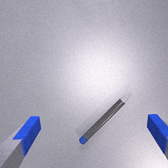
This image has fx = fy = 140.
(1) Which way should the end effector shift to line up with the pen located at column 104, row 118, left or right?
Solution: Right
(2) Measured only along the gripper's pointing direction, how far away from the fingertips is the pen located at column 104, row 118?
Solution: 53 mm
